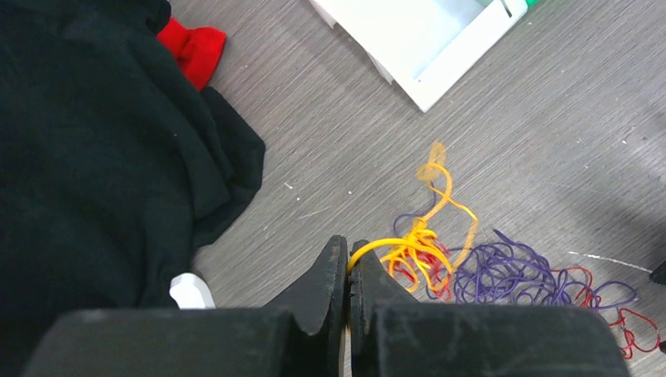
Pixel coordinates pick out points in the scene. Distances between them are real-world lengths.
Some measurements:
Measured point to point, the spot at pixel (x=227, y=303) and the spot at pixel (x=445, y=96) are 12.2 inches apart.
The distance between the lens and the spot at pixel (x=445, y=96) is 14.4 inches.
Depth-wise, of the spot at pixel (x=228, y=237) and the spot at pixel (x=61, y=282), the nearer is the spot at pixel (x=61, y=282).
The range from the camera to the spot at pixel (x=13, y=298) is 12.6 inches.
